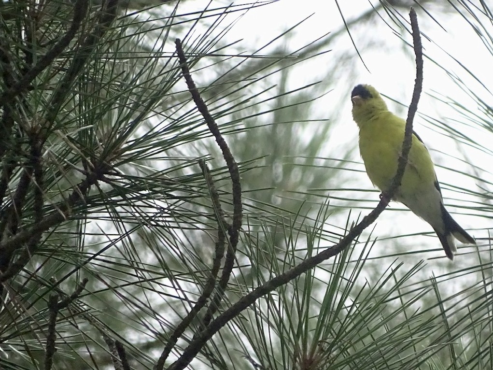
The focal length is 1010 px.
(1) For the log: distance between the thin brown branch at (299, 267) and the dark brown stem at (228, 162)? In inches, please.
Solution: approx. 3.2 inches
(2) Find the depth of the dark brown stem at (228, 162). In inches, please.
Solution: approx. 25.6 inches
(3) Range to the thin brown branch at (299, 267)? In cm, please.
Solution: approx. 64.0 centimeters
